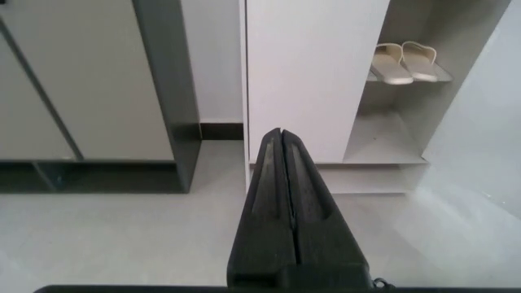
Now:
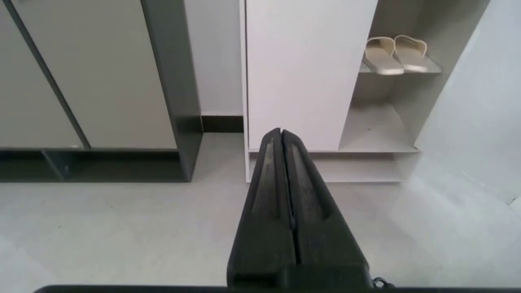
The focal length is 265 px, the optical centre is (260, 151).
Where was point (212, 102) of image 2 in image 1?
[211, 109]
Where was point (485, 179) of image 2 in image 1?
[499, 193]
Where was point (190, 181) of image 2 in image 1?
[187, 192]
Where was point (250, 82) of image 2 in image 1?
[250, 92]
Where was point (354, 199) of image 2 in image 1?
[359, 212]
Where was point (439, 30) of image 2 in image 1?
[449, 36]
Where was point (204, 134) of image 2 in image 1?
[203, 142]
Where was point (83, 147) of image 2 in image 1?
[76, 159]
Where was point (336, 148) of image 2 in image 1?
[341, 159]
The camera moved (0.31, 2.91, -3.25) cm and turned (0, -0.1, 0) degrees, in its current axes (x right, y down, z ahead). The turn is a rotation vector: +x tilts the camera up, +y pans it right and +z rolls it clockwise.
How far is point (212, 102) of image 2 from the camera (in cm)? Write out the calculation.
Match in image 1: (211, 109)
Lens distortion: small
Without the rotation = (211, 109) rotated by (0, 0.1, 0) degrees = (211, 109)
Disparity in y = 109 - 102 = 7 px, too small to triangulate
Depth by eye ≈ 92.1 cm
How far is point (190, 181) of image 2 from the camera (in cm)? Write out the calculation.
Match in image 1: (187, 192)
Lens distortion: small
Without the rotation = (187, 192) rotated by (0, 0.1, 0) degrees = (187, 192)
Disparity in y = 192 - 181 = 11 px
Pixels from centre = 192 - 151 = 41 px
Depth = (focal length × move down - pixels from centre × move ahead) / disparity = (265 × 2.91 - 41 × (-3.25)) / 11 = (771.15 - (-133.25)) / 11 = 904.4 / 11 = 82.2 cm
